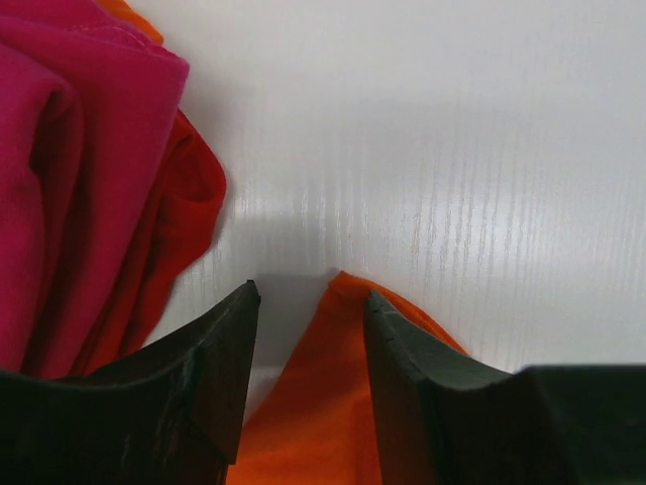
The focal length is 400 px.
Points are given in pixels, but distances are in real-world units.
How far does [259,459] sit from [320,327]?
5.8cm

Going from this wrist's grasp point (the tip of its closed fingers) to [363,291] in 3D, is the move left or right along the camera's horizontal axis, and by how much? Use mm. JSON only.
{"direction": "right", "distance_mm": 21}

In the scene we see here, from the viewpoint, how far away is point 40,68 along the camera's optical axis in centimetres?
8.0

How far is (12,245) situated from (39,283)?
12 mm

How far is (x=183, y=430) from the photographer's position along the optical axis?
75 mm

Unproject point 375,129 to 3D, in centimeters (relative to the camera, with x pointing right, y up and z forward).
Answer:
(1.9, 4.4, 14.8)

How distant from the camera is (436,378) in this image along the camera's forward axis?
0.07 metres

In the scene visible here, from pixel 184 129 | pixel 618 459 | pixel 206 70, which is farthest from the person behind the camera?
pixel 206 70

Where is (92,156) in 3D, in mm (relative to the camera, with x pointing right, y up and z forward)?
(-57, 22, 96)

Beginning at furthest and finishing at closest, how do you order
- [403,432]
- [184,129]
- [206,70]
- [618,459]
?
1. [206,70]
2. [184,129]
3. [403,432]
4. [618,459]

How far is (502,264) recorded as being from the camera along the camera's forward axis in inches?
6.17

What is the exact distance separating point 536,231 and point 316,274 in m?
0.09

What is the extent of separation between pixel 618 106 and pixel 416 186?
8.6 centimetres

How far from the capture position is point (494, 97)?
150 mm

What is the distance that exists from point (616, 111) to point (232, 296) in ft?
0.53

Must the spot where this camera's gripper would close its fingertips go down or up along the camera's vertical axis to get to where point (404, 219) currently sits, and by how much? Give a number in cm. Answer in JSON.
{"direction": "up", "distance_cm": 2.9}

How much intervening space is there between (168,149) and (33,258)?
48mm

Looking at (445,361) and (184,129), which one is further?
(184,129)

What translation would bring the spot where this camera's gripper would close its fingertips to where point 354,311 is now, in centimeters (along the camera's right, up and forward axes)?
(1.8, -0.6, 0.4)

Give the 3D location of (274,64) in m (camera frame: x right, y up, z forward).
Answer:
(-0.019, 0.067, 0.144)

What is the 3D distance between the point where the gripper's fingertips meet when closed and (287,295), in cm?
0.9

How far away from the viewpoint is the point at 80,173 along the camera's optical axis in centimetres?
9.6

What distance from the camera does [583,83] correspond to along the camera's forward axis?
0.496 ft

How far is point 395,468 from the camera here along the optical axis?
8.4cm

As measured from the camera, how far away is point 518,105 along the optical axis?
15.1 centimetres

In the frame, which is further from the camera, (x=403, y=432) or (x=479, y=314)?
(x=479, y=314)

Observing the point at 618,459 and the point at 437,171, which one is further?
the point at 437,171
